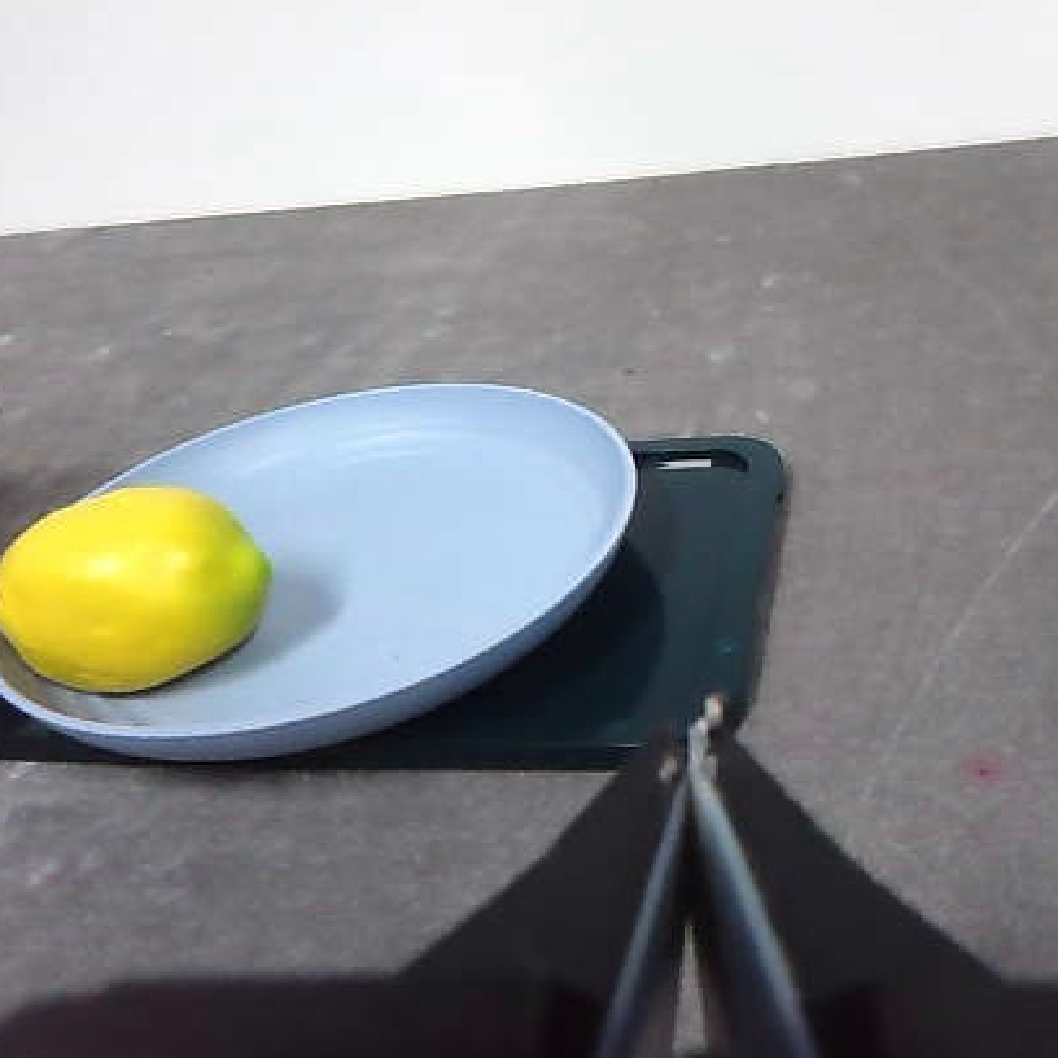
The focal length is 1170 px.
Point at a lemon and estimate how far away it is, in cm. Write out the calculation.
Location: (130, 584)
Opposite edges: (93, 496), (167, 681)
Apparent size = sqrt((167 - 93)^2 + (681 - 496)^2) = 199 px
True size ≈ 5.8 cm
Distance from the camera = focal length * true size / apparent size = 1170 * 5.8 / 199 = 34.1 cm
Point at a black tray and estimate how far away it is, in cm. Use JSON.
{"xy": [665, 634], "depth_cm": 34.2}
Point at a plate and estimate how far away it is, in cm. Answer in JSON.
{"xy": [436, 525], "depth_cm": 40.1}
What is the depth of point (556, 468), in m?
0.408
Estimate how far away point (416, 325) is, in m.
0.595
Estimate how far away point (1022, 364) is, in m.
0.467
